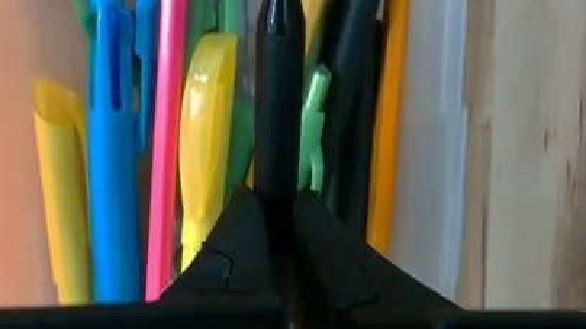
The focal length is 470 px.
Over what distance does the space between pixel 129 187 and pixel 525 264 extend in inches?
5.90

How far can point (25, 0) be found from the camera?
0.409 feet

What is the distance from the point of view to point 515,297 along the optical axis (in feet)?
0.628

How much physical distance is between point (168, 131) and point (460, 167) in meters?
0.107

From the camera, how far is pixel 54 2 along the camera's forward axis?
0.421 feet

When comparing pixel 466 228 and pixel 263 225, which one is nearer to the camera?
pixel 263 225

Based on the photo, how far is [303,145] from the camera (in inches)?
5.34

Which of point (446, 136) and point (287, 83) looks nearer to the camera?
point (287, 83)

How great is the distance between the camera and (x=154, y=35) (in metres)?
0.122

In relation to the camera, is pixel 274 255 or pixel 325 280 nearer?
pixel 325 280

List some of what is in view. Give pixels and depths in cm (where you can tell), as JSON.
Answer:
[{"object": "thin black pen", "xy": [276, 87], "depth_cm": 9.0}, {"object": "small clear plastic box", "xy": [197, 87]}]

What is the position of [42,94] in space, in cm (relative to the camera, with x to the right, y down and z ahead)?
(-7.2, -2.0, 12.8)

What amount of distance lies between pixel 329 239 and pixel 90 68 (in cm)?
8.1

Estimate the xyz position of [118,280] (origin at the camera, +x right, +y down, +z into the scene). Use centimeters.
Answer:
(-5.0, 3.3, 13.2)

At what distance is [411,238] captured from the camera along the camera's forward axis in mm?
176

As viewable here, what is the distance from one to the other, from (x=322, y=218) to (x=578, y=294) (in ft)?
0.508

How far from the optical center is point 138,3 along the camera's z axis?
11.9 centimetres

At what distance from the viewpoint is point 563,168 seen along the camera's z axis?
186mm
